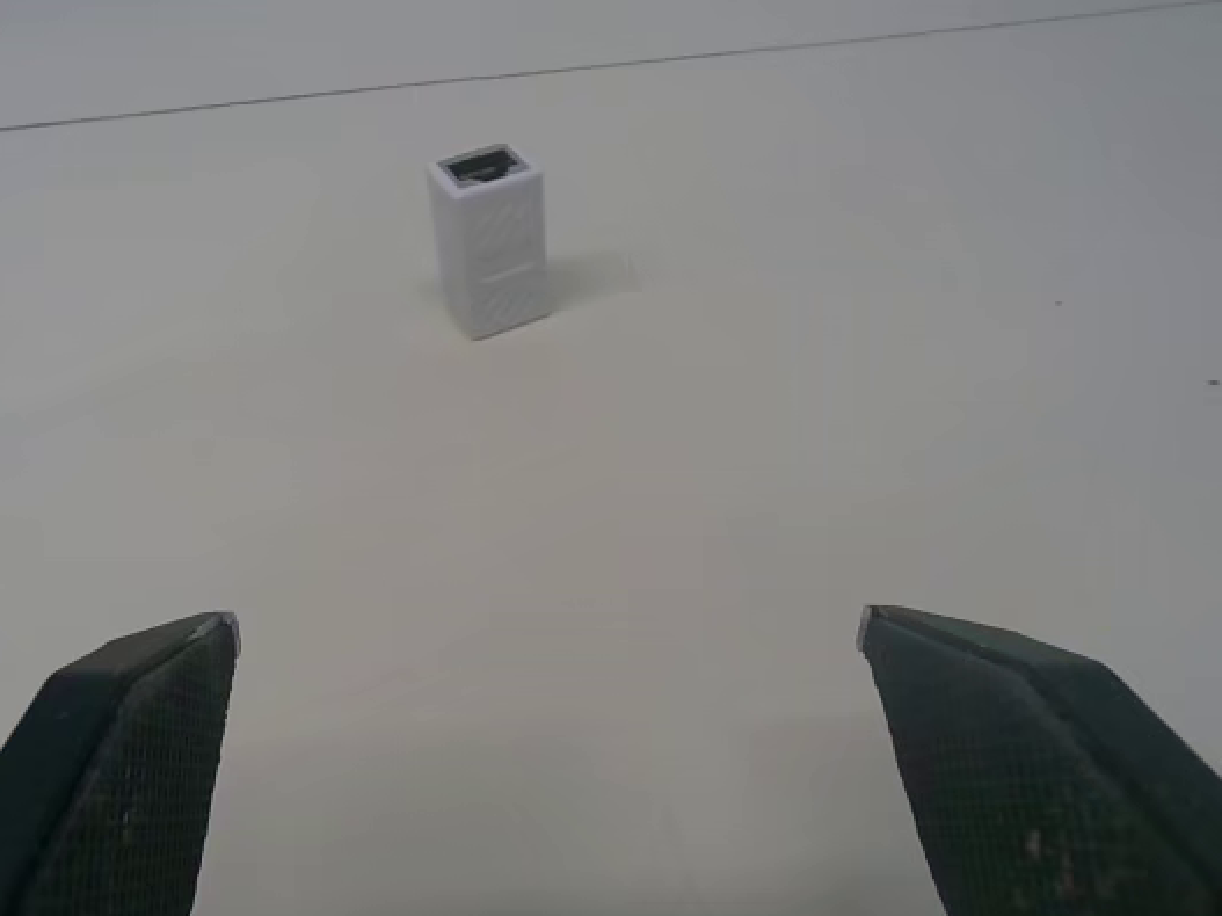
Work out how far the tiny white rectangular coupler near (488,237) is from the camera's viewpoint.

19.3 centimeters

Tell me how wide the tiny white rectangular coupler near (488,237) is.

2.3 centimeters

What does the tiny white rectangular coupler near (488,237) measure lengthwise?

3.9 centimeters

